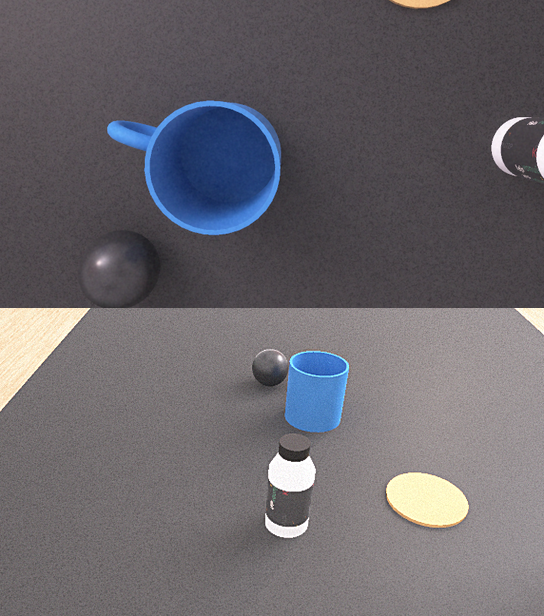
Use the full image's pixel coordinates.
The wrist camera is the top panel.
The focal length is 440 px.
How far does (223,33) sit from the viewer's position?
0.338m

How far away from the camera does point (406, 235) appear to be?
0.349 metres

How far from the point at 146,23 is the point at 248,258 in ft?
0.646

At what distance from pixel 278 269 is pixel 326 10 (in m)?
0.205

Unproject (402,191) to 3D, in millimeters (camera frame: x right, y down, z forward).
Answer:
(103, 29, 346)

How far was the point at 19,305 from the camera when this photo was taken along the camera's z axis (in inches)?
14.32

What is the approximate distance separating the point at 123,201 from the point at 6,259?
0.346ft

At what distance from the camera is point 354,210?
1.143 ft

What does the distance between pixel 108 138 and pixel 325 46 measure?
0.181m

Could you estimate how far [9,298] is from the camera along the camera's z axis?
1.192ft

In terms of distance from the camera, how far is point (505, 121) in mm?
338

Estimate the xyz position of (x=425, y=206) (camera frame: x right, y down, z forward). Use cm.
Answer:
(12.2, 4.2, 34.7)

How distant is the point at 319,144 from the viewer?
344 mm

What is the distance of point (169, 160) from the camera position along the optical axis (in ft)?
1.016

